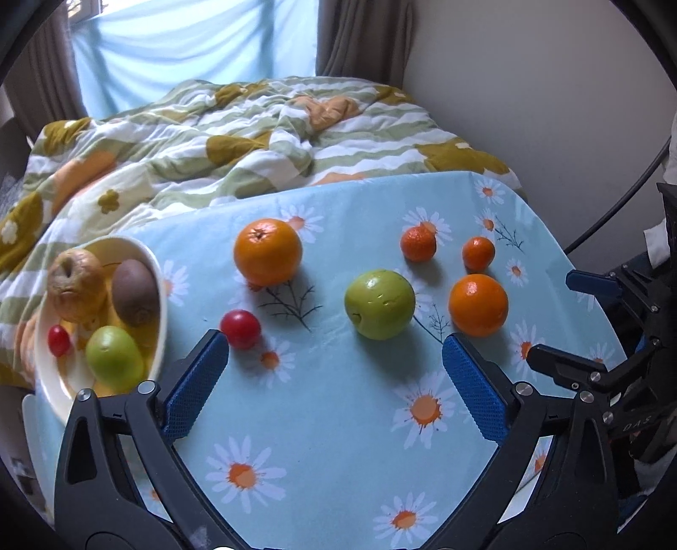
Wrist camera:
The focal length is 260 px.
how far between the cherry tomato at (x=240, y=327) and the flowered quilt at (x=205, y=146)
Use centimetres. about 56.7 centimetres
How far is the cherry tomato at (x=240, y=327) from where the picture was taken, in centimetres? about 18.1 centimetres
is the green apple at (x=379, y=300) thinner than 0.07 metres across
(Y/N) Y
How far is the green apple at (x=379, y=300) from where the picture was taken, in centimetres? about 17.6 centimetres
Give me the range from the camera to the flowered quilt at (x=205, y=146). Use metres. about 0.556 metres
